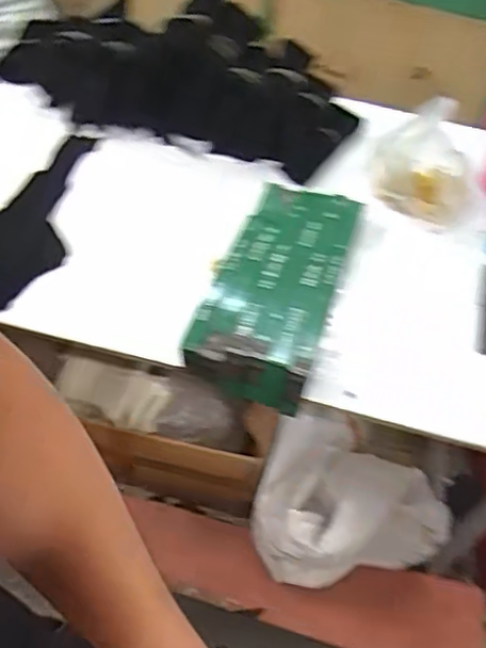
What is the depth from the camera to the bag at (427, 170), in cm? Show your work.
Edges: (436, 97), (436, 228)
Physical size across the line of sight ≈ 24.9 cm
Apparent size = 228 − 97 = 131 px
Focal length ≈ 650 px
Depth = focal length × physical size / apparent size = 650 × 24.9 / 131 = 123.5 cm
